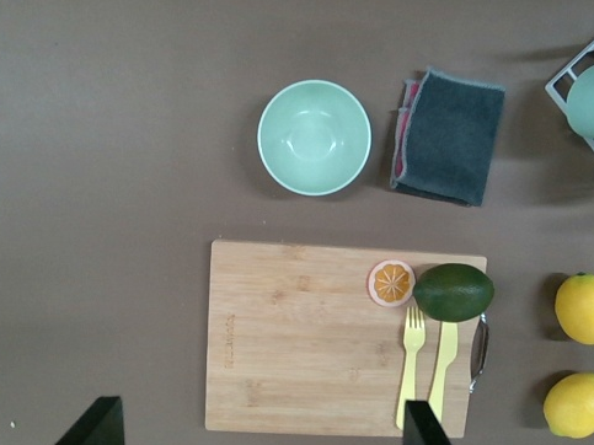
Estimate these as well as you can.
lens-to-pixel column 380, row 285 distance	565 millimeters
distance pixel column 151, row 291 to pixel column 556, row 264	499 millimeters
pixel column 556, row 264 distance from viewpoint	586 millimeters
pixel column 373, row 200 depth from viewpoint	570 millimeters
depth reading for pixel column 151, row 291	572 millimeters
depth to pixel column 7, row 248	560 millimeters
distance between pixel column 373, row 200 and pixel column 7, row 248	437 millimeters
